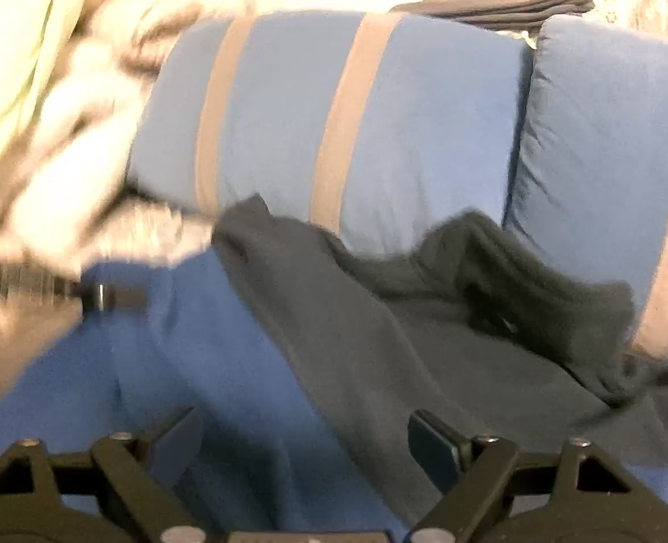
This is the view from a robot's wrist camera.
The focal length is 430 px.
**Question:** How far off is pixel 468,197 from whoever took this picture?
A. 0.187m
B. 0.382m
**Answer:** B. 0.382m

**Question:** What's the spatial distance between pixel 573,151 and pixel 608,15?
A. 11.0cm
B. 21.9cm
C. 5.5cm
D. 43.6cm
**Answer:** B. 21.9cm

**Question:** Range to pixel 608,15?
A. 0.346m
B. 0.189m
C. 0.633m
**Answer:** A. 0.346m

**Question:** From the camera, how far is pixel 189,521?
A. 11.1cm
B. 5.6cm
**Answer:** B. 5.6cm

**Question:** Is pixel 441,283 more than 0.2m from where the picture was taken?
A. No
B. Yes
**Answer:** B. Yes

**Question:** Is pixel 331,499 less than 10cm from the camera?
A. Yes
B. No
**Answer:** B. No

